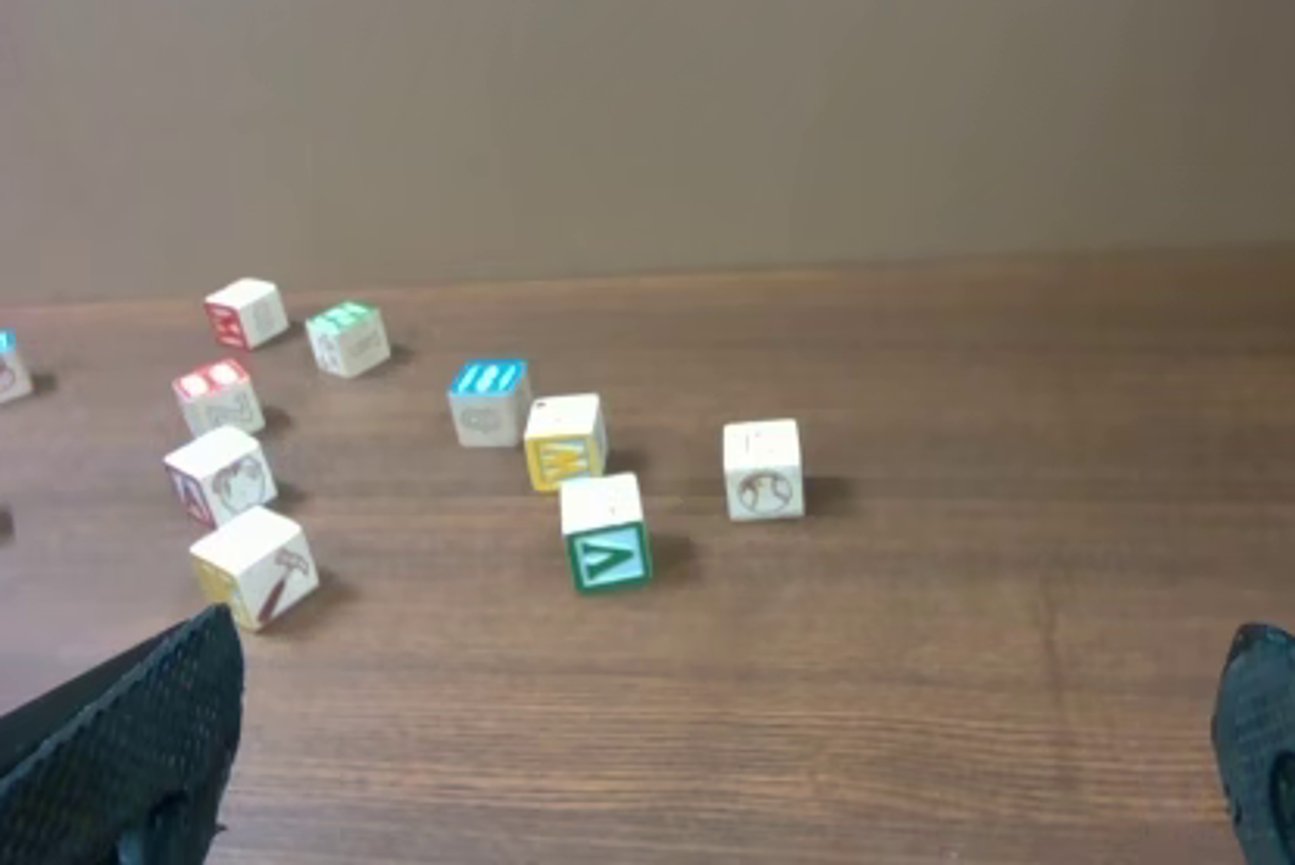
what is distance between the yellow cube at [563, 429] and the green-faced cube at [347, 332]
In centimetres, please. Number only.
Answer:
18.5
